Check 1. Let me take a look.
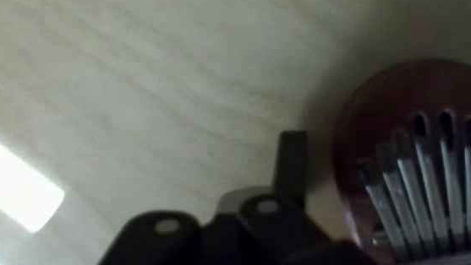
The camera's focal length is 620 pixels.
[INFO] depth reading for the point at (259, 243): 11.3 cm
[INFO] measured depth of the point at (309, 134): 16.3 cm
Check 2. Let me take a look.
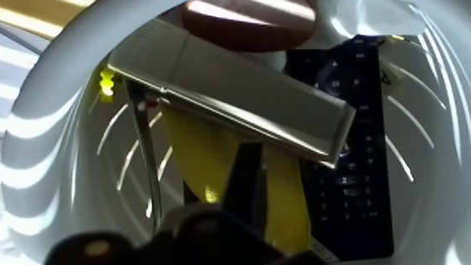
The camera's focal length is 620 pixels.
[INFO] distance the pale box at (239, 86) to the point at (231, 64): 1.2 cm
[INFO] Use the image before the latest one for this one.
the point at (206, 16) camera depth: 16.1 cm
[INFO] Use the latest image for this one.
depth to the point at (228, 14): 30.8 cm
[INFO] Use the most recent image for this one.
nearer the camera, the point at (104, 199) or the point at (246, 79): the point at (246, 79)
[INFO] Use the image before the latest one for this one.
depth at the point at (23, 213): 17.7 cm
